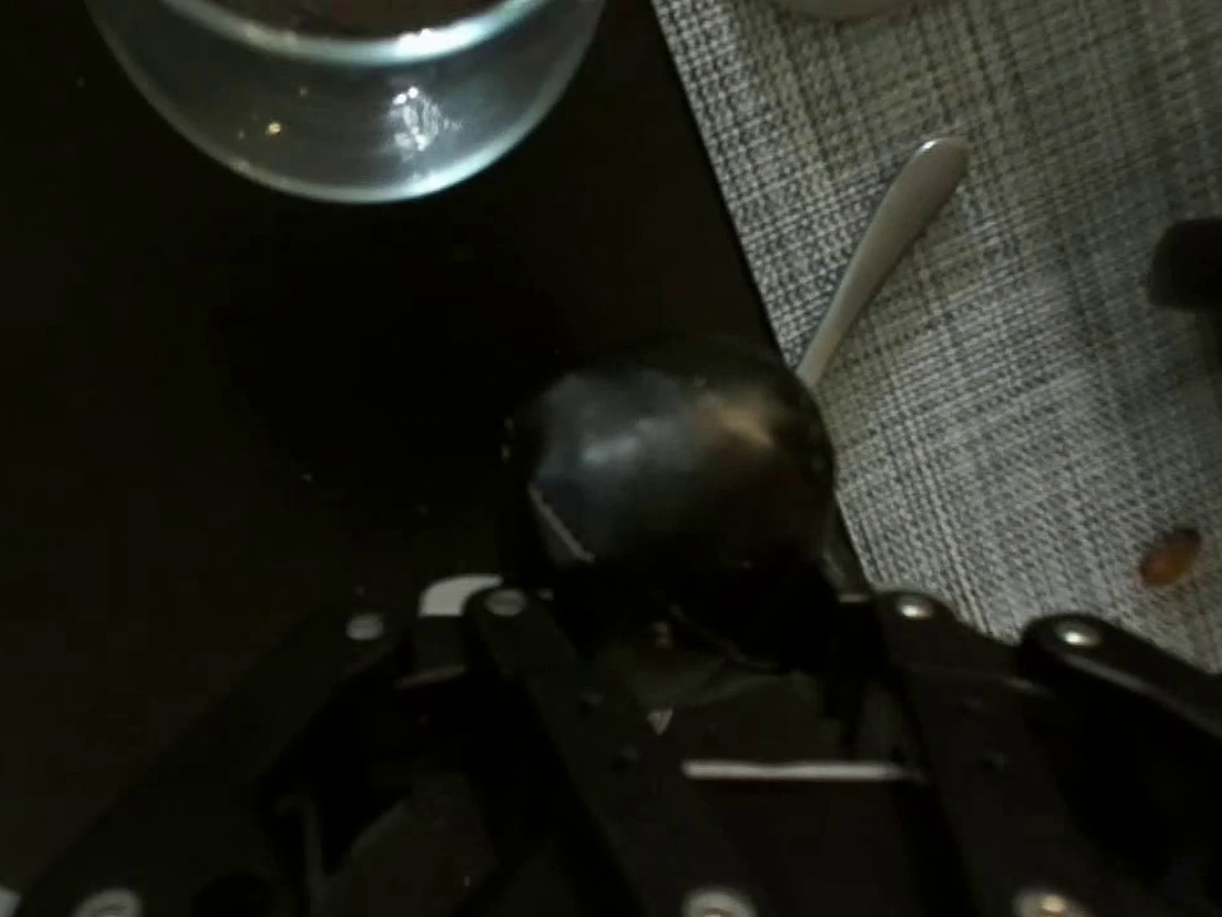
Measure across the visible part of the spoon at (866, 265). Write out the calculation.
Physical size ≈ 6.1 cm
Edges: (803, 355), (958, 137)
Apparent size = sqrt((958 - 803)^2 + (355 - 137)^2) = 267 px
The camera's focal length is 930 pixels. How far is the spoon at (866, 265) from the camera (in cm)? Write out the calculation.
Distance from the camera = focal length * physical size / apparent size = 930 * 6.1 / 267 = 21.2 cm
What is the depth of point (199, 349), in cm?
21.0
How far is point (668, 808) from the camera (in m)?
0.08
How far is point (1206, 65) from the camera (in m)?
0.22
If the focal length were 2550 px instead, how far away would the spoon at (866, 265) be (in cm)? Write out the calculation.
Distance from the camera = focal length * physical size / apparent size = 2550 * 6.1 / 267 = 58.3 cm
